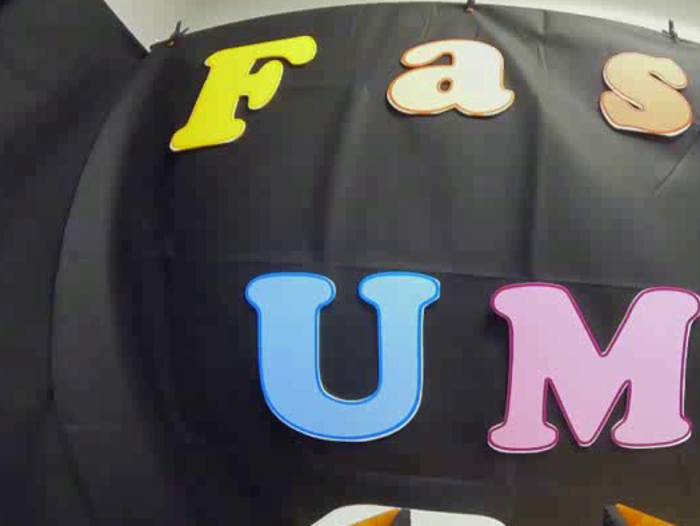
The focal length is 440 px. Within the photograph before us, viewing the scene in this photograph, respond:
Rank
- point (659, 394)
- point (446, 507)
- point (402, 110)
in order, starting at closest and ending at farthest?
point (659, 394) → point (446, 507) → point (402, 110)

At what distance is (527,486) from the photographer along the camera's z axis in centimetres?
56.5

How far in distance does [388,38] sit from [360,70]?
0.117 m

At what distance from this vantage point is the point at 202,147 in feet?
2.950

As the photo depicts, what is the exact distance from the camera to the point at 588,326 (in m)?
0.580

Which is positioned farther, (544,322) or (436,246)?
(436,246)

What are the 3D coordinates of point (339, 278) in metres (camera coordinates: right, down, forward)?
(-0.018, 0.028, 0.726)

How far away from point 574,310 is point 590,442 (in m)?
0.253

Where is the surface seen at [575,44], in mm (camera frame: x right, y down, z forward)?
(405, -549, 705)

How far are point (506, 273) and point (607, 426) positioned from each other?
1.102 feet

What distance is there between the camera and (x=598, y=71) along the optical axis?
67.4 cm

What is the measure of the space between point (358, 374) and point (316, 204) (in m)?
0.342

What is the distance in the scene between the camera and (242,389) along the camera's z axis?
745 mm

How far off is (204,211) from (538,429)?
77.9 cm

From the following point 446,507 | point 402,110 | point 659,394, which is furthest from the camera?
point 402,110

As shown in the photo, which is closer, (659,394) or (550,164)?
(659,394)

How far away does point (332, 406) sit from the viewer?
2.231 feet

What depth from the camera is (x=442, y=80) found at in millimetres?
763

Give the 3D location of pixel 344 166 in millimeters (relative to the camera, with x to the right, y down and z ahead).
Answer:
(-19, -200, 773)

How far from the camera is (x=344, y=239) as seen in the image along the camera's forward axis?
73.8 centimetres

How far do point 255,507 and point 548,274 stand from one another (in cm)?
74.2

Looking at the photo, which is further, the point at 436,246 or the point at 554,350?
the point at 436,246

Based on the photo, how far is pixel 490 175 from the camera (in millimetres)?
687
